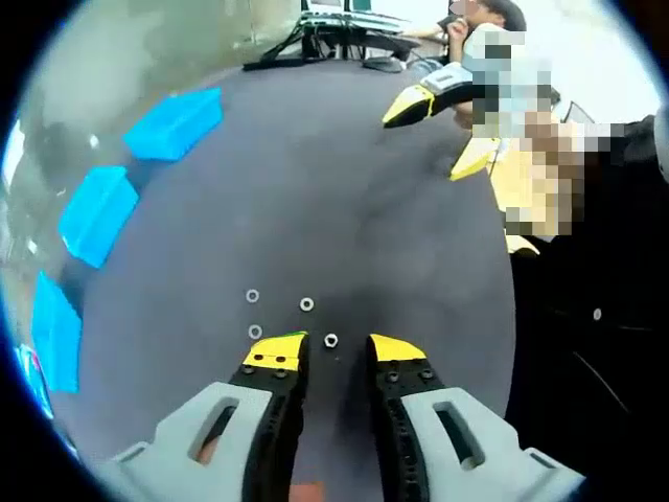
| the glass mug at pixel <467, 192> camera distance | not in the image |
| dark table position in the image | <345, 188> |
